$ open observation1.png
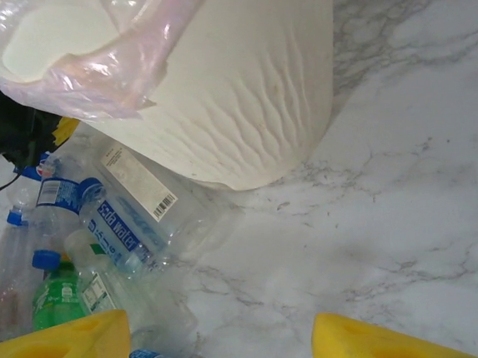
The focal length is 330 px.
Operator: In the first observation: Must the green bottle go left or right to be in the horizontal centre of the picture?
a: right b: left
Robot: a
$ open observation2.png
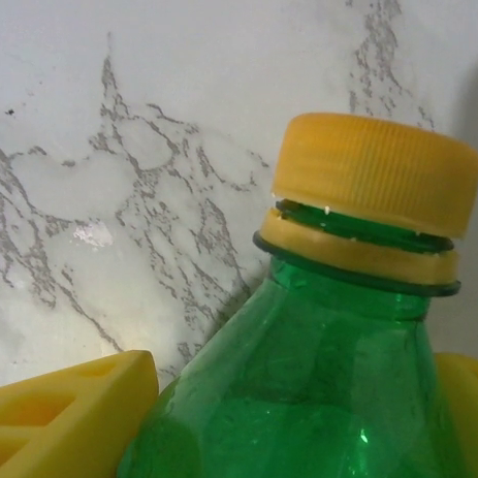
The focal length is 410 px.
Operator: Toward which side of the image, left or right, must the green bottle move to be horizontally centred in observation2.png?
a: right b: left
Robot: b
